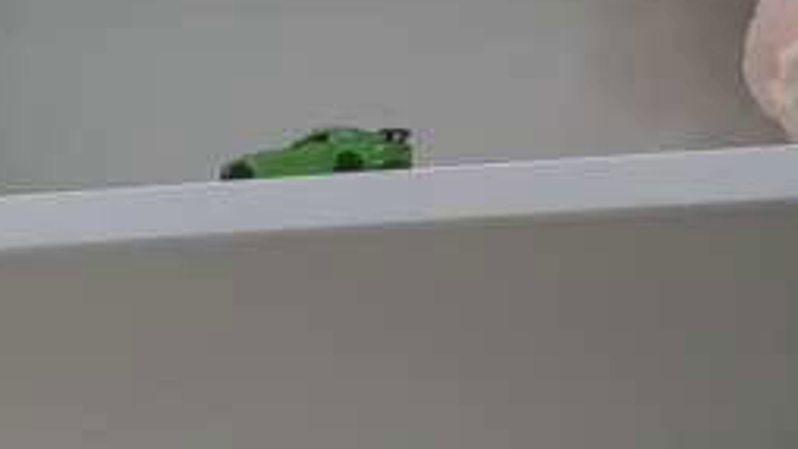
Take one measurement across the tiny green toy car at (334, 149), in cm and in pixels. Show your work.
Actual size ≈ 7.3 cm
Edge pixels: (238, 157), (411, 144)
Apparent size = √((411 − 238)² + (157 − 144)²) = 173 px
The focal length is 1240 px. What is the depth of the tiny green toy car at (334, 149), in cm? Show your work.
Distance from the camera = focal length × actual size ÷ apparent size = 1240 × 7.3 ÷ 173 = 52.3 cm
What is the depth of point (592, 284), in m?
0.663
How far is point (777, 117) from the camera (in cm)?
47.0
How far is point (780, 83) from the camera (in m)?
0.460
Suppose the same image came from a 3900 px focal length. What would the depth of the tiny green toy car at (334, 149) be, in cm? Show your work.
Distance from the camera = focal length × actual size ÷ apparent size = 3900 × 7.3 ÷ 173 = 164.6 cm
